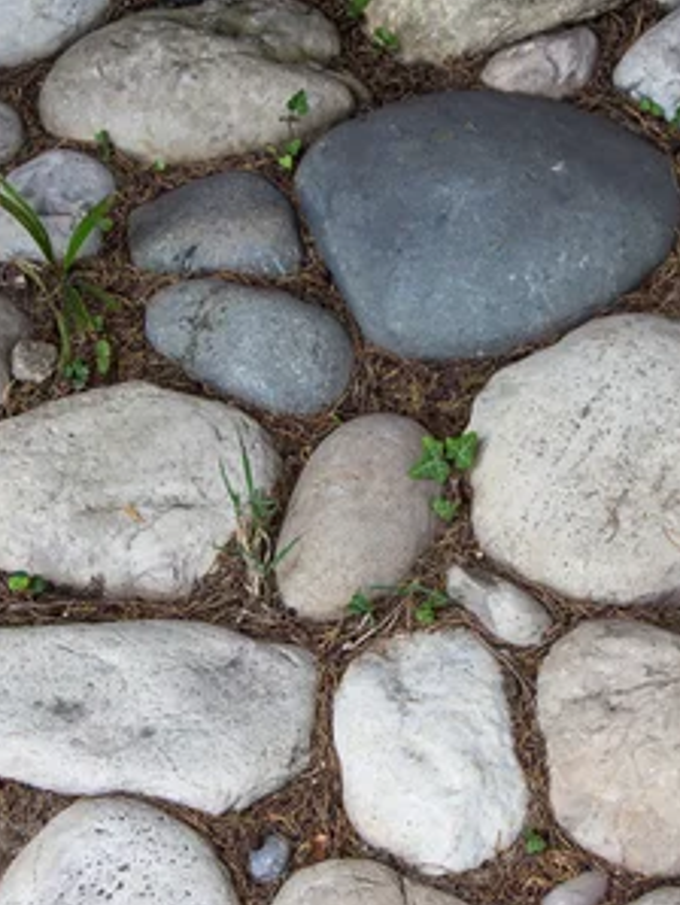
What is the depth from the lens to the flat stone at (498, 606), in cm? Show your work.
Edge pixels: (446, 571), (546, 638)
Physical size across the view ~ 21.3 cm
Size in pixels = sqrt((546 - 446)**2 + (638 - 571)**2) = 120 px
Focal length ~ 1650 px
Depth = focal length * physical size / size in pixels = 1650 * 21.3 / 120 = 292.9 cm
